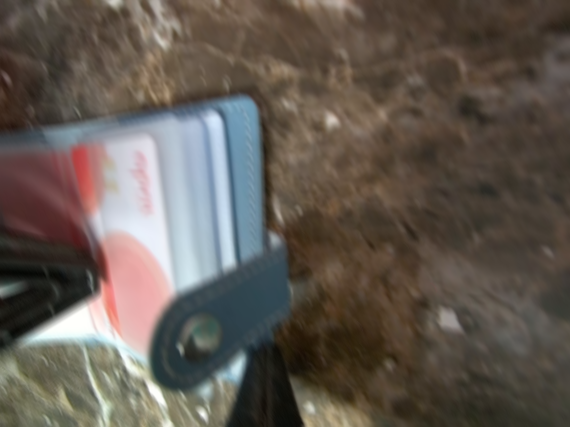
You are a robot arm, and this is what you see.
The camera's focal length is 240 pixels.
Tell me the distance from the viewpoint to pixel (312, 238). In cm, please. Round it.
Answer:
Approximately 8 centimetres
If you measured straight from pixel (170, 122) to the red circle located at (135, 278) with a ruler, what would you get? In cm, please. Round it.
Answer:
Approximately 6 centimetres
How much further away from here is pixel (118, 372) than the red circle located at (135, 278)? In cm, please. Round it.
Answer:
Approximately 3 centimetres
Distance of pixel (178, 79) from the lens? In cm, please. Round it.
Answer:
Approximately 9 centimetres
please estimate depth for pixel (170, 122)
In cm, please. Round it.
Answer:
Approximately 7 centimetres
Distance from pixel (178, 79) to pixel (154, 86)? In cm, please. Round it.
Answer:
Approximately 1 centimetre
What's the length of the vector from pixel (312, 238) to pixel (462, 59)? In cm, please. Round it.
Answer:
Approximately 6 centimetres
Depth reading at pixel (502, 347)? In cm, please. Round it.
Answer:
Approximately 8 centimetres
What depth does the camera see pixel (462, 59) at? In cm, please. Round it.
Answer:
Approximately 7 centimetres
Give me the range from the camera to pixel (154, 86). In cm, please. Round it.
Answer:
Approximately 9 centimetres
